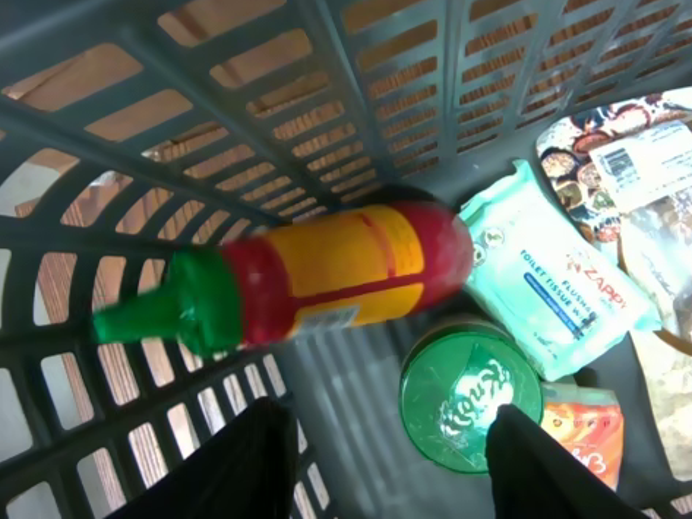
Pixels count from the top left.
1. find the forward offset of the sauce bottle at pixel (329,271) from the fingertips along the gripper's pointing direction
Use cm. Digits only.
9.7
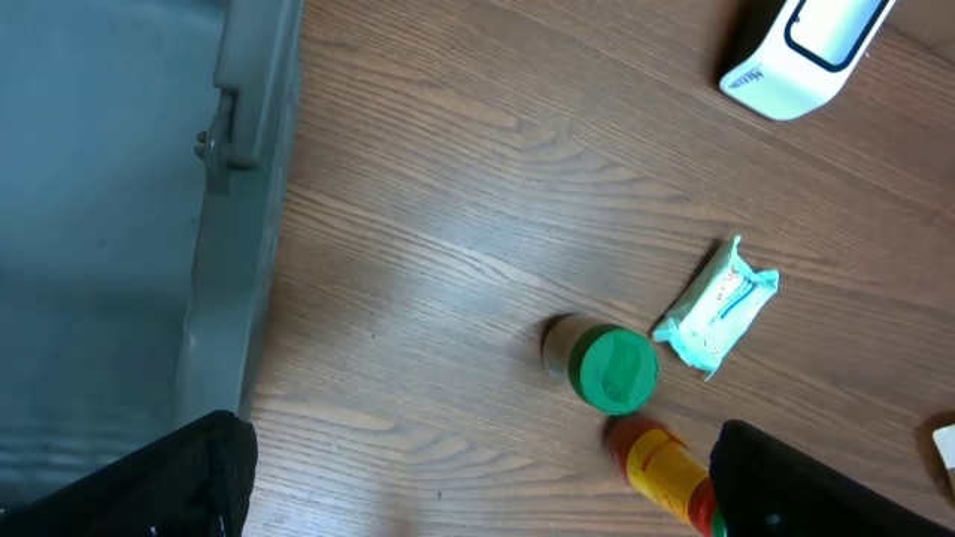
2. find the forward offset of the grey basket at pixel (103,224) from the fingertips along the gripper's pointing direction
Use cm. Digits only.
26.5
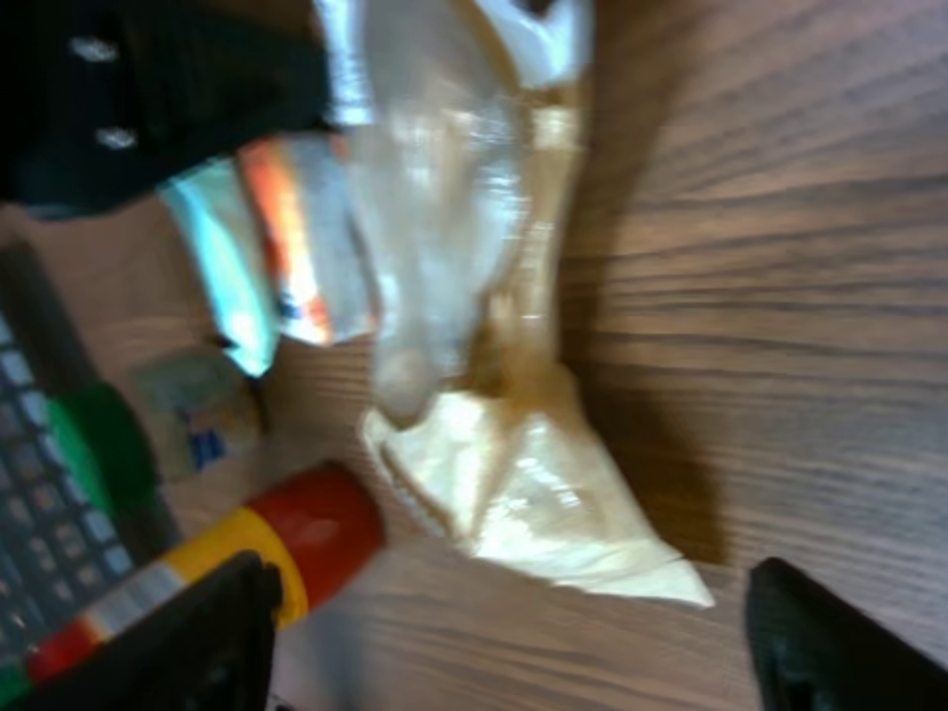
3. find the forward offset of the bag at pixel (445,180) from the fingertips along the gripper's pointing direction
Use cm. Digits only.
8.4
